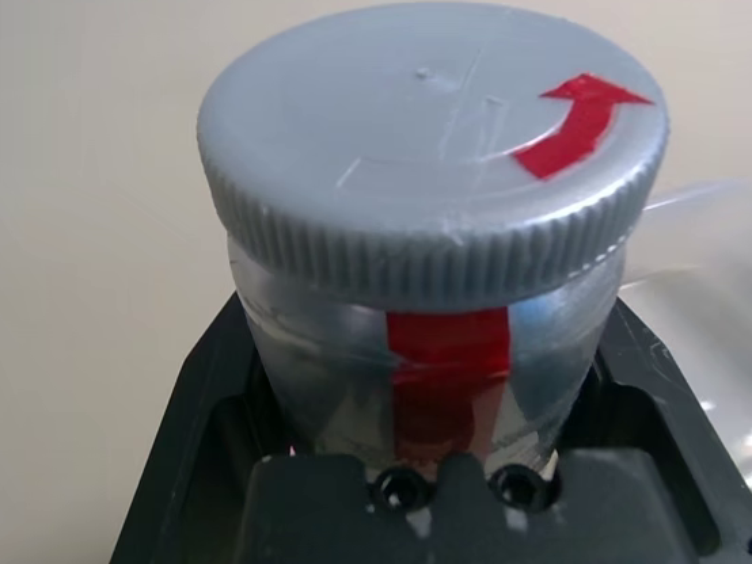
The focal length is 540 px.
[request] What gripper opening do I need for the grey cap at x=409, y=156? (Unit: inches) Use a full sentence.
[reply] The true width of the grey cap at x=409, y=156 is 2.1 inches.
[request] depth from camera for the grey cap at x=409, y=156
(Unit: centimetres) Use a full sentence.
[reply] The grey cap at x=409, y=156 sits 5.9 centimetres from the camera.
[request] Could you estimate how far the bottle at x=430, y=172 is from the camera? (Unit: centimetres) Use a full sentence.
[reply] From the lens, the bottle at x=430, y=172 is about 5.7 centimetres away.
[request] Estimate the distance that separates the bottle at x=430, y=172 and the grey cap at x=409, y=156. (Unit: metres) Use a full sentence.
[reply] A string stretched from the bottle at x=430, y=172 to the grey cap at x=409, y=156 would measure 0.004 metres.
